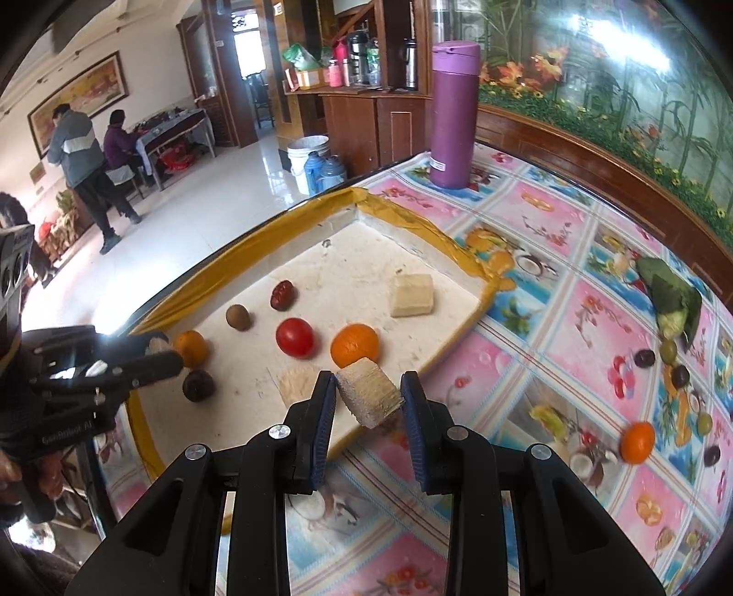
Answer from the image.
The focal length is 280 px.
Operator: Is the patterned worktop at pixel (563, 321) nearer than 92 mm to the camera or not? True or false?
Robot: false
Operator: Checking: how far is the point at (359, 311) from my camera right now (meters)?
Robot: 0.240 m or so.
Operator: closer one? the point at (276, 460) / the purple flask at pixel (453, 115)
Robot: the point at (276, 460)
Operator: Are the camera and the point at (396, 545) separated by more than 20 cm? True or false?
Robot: false
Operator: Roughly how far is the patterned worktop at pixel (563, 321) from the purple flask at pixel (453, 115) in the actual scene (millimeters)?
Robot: Just about 280 mm.
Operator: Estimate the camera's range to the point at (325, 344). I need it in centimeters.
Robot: Depth: 22.3 cm.
